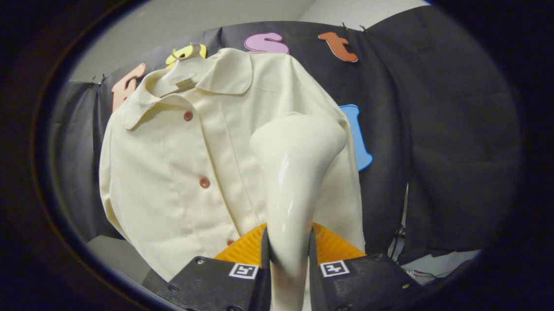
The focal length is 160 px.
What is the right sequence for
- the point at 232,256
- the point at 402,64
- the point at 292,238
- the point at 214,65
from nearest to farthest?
the point at 232,256 < the point at 292,238 < the point at 214,65 < the point at 402,64

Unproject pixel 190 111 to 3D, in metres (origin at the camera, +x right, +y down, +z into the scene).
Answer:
(-0.115, -0.066, 0.183)

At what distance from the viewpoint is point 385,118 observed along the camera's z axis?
0.593 m

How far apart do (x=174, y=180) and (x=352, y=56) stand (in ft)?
3.045

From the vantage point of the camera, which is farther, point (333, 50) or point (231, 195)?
point (333, 50)

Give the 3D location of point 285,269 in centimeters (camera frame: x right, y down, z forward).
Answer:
(0.4, 10.5, 9.8)

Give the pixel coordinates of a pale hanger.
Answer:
[182,74]

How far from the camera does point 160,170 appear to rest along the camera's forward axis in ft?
0.531

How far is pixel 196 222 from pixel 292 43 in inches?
32.34

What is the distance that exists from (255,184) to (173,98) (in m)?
0.176

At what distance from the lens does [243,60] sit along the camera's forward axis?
214mm

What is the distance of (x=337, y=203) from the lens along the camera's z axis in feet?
0.617

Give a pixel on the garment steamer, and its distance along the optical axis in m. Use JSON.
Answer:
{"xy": [292, 179], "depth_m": 0.113}

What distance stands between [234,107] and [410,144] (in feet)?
2.738

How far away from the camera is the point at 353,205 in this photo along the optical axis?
7.49 inches

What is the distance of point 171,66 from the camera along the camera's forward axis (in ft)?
1.512

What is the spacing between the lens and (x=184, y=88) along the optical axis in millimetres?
198

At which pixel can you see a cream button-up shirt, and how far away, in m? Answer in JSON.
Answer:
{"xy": [194, 159], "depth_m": 0.172}

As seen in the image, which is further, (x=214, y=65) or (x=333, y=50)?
(x=333, y=50)

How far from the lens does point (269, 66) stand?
0.222 metres
